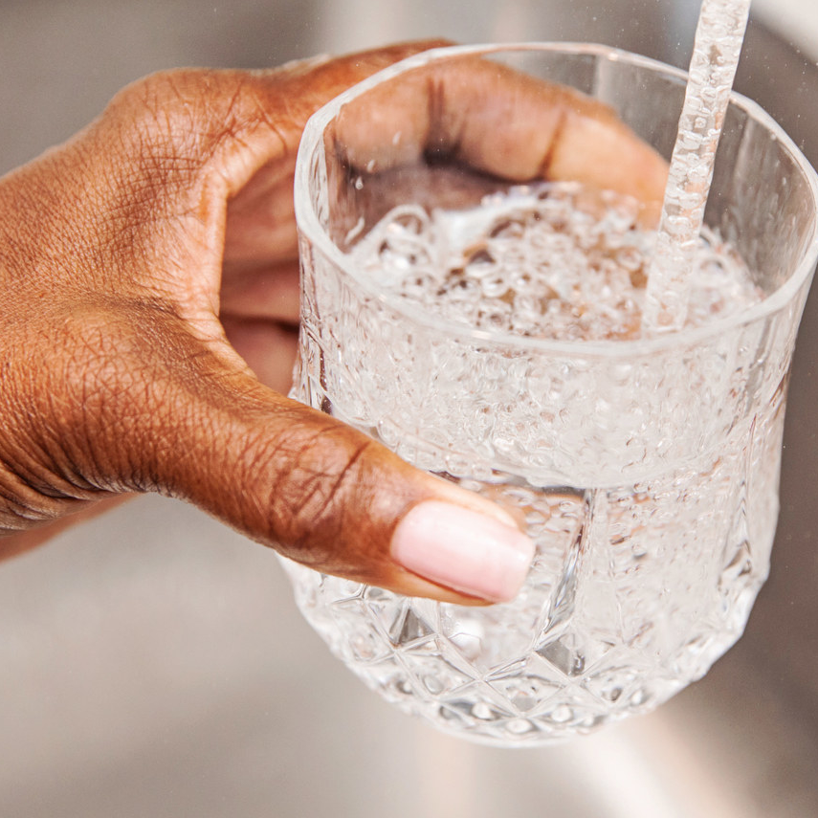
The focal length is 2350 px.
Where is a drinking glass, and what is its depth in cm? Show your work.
Location: (558, 420)
Edge pixels: (540, 50), (569, 737)
Apparent size = √((569 − 540)² + (737 − 50)²) = 688 px
True size ≈ 10.6 cm
Depth = focal length × true size ÷ apparent size = 2350 × 10.6 ÷ 688 = 36.2 cm
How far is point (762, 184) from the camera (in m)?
0.36
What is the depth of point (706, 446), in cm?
35.2
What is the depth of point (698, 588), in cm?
37.5
